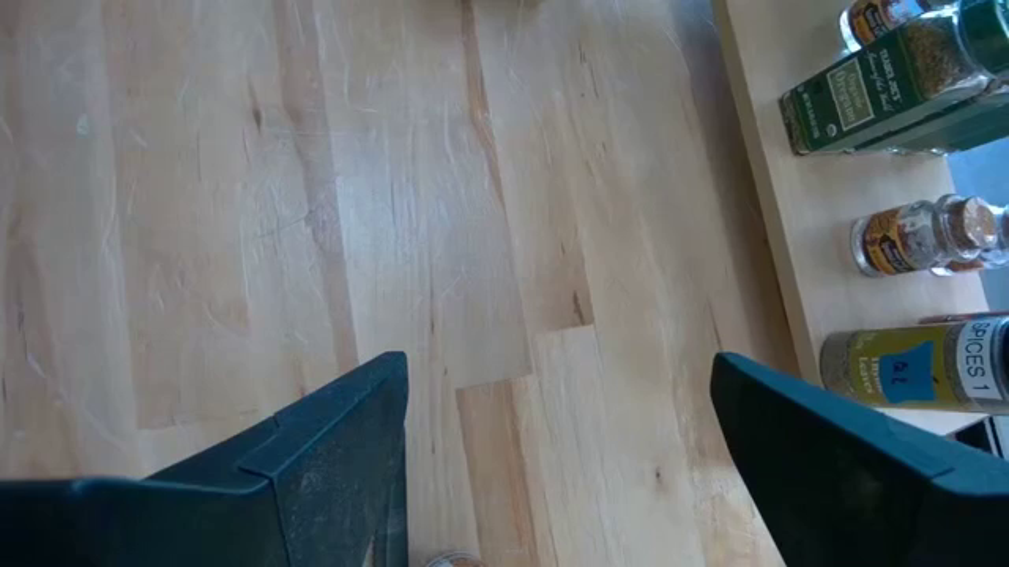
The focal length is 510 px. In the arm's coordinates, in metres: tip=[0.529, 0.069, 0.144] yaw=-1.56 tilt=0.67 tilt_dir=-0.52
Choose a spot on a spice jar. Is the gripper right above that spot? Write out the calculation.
Spice jar: at (908, 238)
Spot straight below the gripper: (418, 381)
Error right in the picture: about 0.270 m
Error up in the picture: about 0.083 m
Picture right, in the arm's axes = (cos(yaw), sin(yaw)) = (cos(-1.56), sin(-1.56)) = (0.011, -1.000)
Picture up, in the arm's axes = (-sin(yaw), cos(yaw)) = (1.000, 0.011)
Move = error right * picture right + error up * picture up = 0.270 * (0.011, -1.000) + 0.083 * (1.000, 0.011) = (0.086, -0.269) m
Goal = tip + move = (0.529, 0.069) + (0.086, -0.269) = (0.615, -0.200) m
Length of the move = sqrt(0.086^2 + (-0.269)^2) = 0.282 m
Lined up (within 0.02 m)? 0.282 >= 0.02, so no
